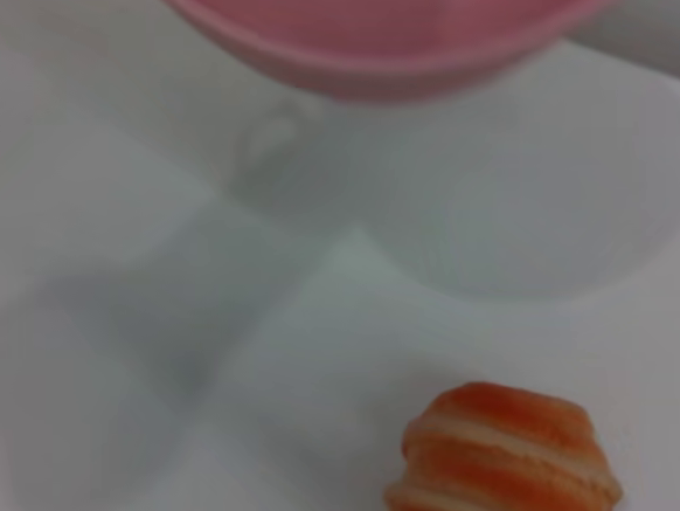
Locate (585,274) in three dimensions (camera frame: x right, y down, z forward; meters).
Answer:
(0.094, 0.007, 0.271)

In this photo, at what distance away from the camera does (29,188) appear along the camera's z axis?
31.7 cm

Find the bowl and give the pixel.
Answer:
(380,34)

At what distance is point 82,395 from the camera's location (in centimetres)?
25.8

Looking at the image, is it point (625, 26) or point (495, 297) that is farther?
point (625, 26)

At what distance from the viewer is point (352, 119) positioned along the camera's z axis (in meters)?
0.328

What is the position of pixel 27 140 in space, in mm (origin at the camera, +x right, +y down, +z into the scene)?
(-146, -54, 335)

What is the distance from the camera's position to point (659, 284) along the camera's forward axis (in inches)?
10.50

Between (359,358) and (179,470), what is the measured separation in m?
0.073

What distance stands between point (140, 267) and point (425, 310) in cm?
11.7

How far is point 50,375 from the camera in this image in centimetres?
26.3

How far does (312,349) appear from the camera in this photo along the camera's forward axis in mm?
262

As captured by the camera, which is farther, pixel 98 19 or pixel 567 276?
pixel 98 19

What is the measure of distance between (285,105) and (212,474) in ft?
0.576

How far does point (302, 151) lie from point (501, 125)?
0.298 feet

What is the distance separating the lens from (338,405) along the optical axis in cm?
24.9

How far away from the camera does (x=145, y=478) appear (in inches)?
9.42
